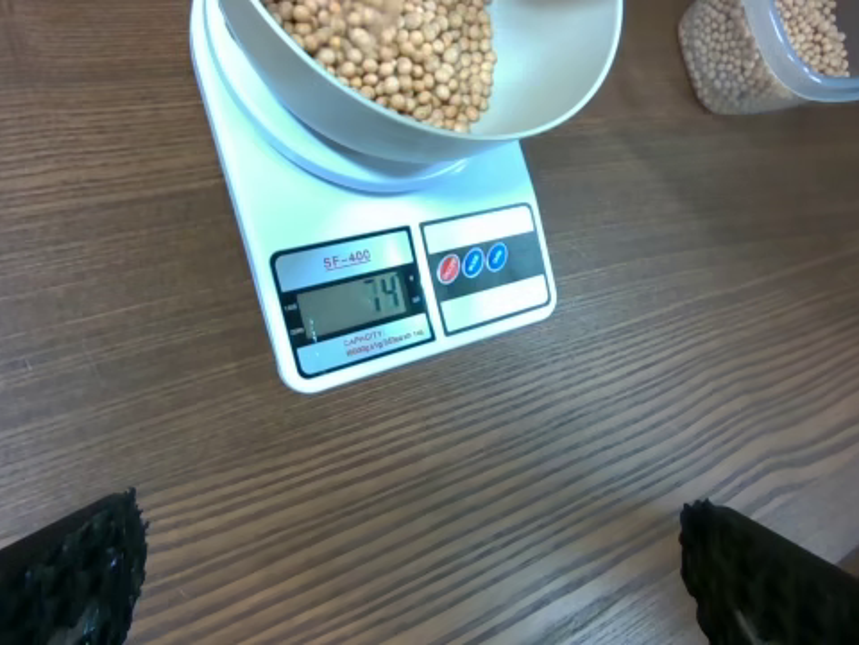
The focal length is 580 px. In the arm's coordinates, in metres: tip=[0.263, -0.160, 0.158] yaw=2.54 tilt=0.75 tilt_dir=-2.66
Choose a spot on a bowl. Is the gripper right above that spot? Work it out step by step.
Bowl: at (555, 34)
Spot straight below the gripper: (265, 469)
Gap right in the picture ≈ 0.106 m
Gap up in the picture ≈ 0.194 m
Picture right, in the arm's axes = (cos(yaw), sin(yaw)) = (cos(2.54), sin(2.54)) = (-0.824, 0.566)
Picture up, in the arm's axes = (-sin(yaw), cos(yaw)) = (-0.566, -0.824)
Move = gap right × picture right + gap up × picture up = 0.106 × (-0.824, 0.566) + 0.194 × (-0.566, -0.824) = (-0.197, -0.100) m
Goal = tip + move = (0.263, -0.160) + (-0.197, -0.100) = (0.066, -0.260) m
Length of the move = √((-0.197)² + (-0.100)²) = 0.221 m
Lined up (within 0.02 m)? 0.221 ≥ 0.02, so no
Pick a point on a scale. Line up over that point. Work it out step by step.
Scale: at (399, 253)
Spot straight below the gripper: (265, 469)
Gap right in the picture ≈ 0.053 m
Gap up in the picture ≈ 0.098 m
Picture right, in the arm's axes = (cos(yaw), sin(yaw)) = (cos(2.54), sin(2.54)) = (-0.824, 0.566)
Picture up, in the arm's axes = (-sin(yaw), cos(yaw)) = (-0.566, -0.824)
Move = gap right × picture right + gap up × picture up = 0.053 × (-0.824, 0.566) + 0.098 × (-0.566, -0.824) = (-0.099, -0.051) m
Goal = tip + move = (0.263, -0.160) + (-0.099, -0.051) = (0.164, -0.211) m
Length of the move = √((-0.099)² + (-0.051)²) = 0.111 m
Already lined up (within 0.02 m)? 0.111 ≥ 0.02, so no
